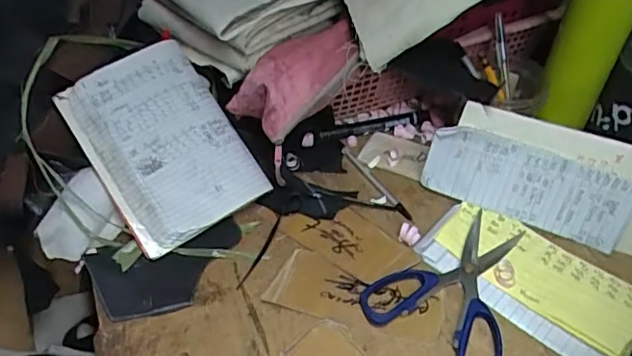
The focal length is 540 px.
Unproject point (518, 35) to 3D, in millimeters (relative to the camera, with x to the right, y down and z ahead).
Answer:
(239, -170, 660)

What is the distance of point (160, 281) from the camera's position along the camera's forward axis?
518 mm

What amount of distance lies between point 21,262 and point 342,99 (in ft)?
1.381

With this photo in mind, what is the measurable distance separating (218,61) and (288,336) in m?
0.301

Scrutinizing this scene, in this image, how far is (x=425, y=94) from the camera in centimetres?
67.3

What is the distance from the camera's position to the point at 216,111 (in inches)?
22.93

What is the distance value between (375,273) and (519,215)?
0.543 feet

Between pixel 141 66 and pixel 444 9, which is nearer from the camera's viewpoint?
pixel 444 9

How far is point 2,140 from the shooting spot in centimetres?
55.0

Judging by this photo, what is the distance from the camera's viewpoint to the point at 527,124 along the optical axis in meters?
0.533

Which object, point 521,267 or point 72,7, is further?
point 72,7

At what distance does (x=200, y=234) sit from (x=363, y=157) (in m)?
0.208

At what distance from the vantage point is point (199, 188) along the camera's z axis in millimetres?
553

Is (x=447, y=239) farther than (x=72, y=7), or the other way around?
(x=72, y=7)

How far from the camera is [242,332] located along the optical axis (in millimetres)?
487

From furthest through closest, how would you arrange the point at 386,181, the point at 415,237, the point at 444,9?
the point at 386,181
the point at 415,237
the point at 444,9

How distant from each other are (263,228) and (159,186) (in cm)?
11.5

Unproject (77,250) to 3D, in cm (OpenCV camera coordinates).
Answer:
(-23.6, 7.2, 52.7)

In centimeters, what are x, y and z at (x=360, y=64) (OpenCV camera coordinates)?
(4.2, -11.0, 53.2)

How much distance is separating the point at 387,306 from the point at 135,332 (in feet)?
0.756

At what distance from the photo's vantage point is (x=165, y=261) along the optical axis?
535mm

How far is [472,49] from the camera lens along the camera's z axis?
0.634 m

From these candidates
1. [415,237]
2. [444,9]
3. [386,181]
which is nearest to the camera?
[444,9]
